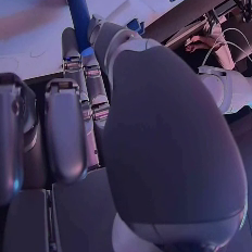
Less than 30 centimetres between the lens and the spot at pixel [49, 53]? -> Yes
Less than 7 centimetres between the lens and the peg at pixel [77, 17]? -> No
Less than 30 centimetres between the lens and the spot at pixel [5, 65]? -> Yes
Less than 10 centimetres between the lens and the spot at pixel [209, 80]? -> No
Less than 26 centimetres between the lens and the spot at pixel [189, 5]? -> No
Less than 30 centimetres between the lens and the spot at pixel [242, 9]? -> No
